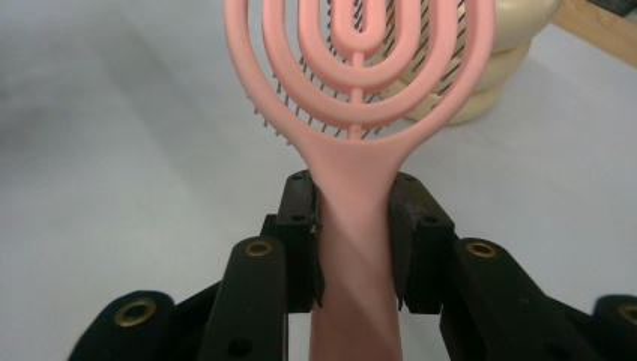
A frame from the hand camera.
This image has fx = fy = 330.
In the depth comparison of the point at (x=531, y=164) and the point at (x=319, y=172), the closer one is the point at (x=319, y=172).
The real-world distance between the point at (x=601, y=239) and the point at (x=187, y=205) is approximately 266 millimeters.
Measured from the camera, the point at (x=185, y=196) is 222 millimeters away.
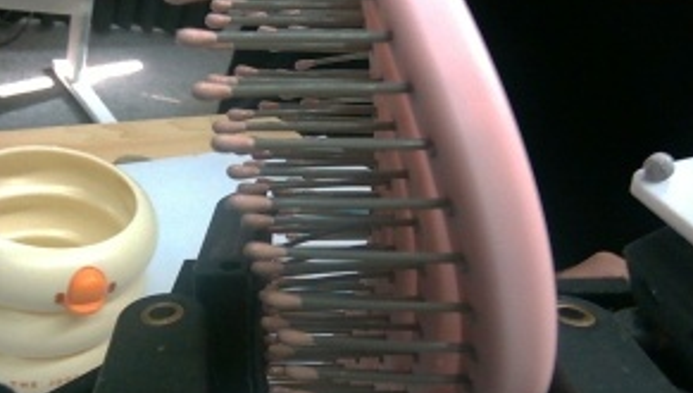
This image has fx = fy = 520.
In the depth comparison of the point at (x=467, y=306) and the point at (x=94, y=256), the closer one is the point at (x=467, y=306).
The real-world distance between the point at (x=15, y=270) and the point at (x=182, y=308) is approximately 168 millimeters.
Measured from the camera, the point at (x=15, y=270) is 197 millimeters away.
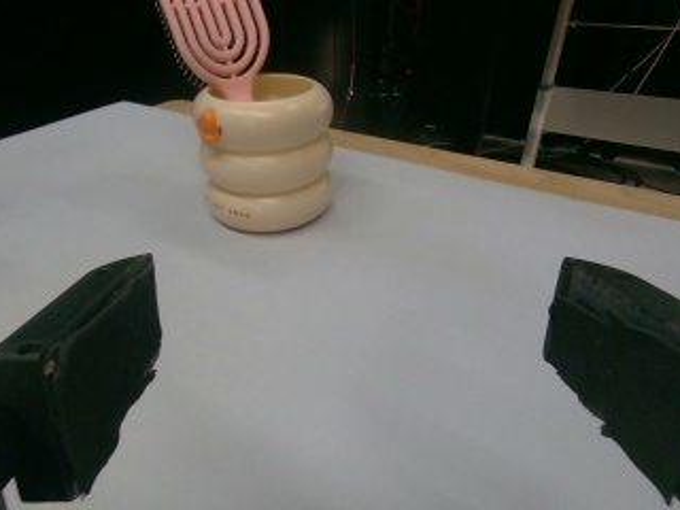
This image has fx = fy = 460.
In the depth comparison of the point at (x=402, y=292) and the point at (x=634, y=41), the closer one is the point at (x=402, y=292).
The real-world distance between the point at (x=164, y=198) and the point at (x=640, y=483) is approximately 370 millimeters.
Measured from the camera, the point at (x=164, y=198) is 397 millimeters away.
